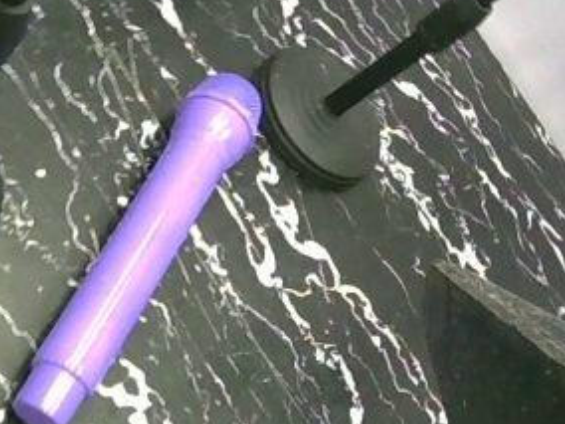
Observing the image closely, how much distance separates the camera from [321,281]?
1.644ft

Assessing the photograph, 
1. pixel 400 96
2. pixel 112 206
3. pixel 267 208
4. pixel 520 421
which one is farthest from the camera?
pixel 400 96

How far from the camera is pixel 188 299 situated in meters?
0.426

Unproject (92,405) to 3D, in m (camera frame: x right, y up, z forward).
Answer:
(-0.090, -0.091, 0.364)

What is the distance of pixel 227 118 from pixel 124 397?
0.161 m

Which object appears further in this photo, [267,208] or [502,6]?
[502,6]

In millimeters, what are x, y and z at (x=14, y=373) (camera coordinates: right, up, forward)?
(-121, -73, 345)

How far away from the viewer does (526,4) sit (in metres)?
0.792

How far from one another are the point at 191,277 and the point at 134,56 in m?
0.144

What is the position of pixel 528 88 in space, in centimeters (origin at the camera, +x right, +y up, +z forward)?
(24.6, 12.5, 80.8)

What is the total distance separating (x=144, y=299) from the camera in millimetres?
374

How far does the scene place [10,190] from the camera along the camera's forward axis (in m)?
0.380

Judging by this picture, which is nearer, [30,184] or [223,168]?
[30,184]

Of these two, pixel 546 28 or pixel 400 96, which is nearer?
pixel 400 96

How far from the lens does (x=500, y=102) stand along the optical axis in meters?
0.767

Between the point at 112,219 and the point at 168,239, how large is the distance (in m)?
0.042

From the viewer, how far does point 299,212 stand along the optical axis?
0.515 m

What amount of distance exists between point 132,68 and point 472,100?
374mm

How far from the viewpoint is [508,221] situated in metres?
0.681

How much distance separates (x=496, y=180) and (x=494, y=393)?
0.601 m

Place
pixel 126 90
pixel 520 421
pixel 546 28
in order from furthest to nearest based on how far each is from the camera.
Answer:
pixel 546 28, pixel 126 90, pixel 520 421

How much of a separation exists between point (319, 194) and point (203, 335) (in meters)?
0.152

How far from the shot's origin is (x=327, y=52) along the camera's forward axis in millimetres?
611
